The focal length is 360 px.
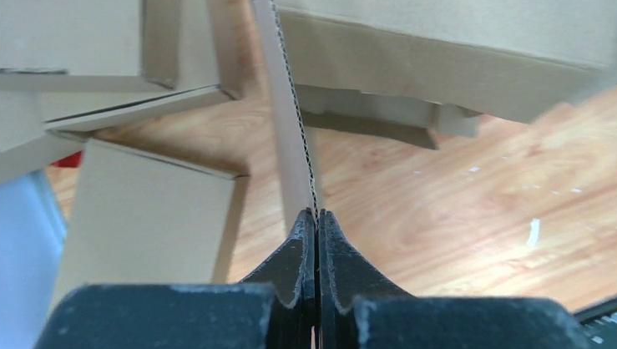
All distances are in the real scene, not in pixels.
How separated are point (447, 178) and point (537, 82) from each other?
258 millimetres

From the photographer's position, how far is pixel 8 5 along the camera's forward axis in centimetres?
29.5

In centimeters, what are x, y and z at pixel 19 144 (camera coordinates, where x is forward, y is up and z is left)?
(38.1, 3.2, 29.9)

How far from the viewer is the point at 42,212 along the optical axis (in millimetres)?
513

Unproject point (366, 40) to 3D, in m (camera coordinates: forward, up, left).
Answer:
(0.184, 0.069, -0.030)

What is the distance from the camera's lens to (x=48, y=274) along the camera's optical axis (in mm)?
508

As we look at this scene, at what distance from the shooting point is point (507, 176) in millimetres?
436

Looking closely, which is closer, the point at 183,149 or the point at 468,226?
the point at 468,226

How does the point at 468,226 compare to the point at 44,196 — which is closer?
the point at 468,226

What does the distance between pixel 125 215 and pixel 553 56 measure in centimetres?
43.2

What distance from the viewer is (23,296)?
0.473 meters

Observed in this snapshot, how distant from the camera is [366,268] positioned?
0.287 ft

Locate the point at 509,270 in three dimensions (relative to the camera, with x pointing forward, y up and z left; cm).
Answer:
(43.8, -11.9, -25.1)

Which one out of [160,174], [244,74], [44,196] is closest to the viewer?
[160,174]

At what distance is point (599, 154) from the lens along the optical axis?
42.3cm

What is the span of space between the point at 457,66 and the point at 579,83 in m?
0.067

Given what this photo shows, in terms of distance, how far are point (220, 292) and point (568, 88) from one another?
231 mm

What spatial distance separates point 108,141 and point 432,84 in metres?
0.394

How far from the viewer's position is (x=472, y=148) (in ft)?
1.441

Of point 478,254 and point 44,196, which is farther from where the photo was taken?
point 44,196

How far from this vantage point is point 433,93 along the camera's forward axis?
224mm

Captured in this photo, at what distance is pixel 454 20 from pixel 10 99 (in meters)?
0.435

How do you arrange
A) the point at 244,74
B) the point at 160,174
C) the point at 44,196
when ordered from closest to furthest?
the point at 160,174
the point at 244,74
the point at 44,196
